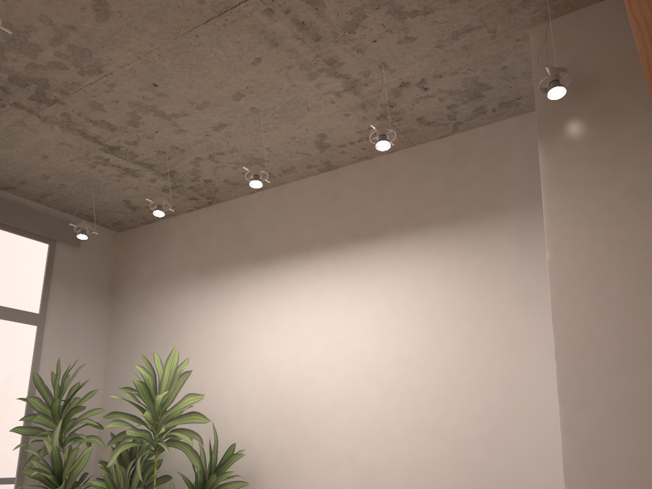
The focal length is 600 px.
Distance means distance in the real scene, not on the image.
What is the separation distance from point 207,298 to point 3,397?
1.67 meters

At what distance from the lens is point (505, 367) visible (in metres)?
3.17

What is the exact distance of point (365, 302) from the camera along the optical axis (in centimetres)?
380

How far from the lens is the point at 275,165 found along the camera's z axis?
13.9ft

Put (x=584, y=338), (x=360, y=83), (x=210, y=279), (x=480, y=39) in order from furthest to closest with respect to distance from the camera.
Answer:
(x=210, y=279) → (x=360, y=83) → (x=480, y=39) → (x=584, y=338)

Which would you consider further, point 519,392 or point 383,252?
point 383,252

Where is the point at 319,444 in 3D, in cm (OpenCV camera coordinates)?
(-4, 127, 369)

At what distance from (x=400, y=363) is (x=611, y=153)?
5.49 ft

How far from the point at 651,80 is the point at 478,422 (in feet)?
6.08

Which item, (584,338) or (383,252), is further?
(383,252)

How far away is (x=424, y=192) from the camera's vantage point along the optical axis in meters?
3.79

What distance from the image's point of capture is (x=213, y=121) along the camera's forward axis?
146 inches

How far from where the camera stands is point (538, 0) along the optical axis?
2717mm

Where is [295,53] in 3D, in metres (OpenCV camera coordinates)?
(-0.15, -0.95, 3.09)

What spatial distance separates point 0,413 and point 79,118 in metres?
2.30

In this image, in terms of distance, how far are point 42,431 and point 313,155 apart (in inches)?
108

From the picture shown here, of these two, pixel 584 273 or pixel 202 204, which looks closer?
pixel 584 273

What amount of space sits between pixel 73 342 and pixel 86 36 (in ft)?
9.28

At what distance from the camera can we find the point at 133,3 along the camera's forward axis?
2.78m

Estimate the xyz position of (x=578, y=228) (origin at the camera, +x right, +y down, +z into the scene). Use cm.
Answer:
(104, -6, 247)

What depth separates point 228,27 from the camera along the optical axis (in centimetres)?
292

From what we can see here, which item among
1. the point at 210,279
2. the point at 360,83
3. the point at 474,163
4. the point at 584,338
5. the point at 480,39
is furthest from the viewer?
the point at 210,279

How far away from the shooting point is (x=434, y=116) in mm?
3605
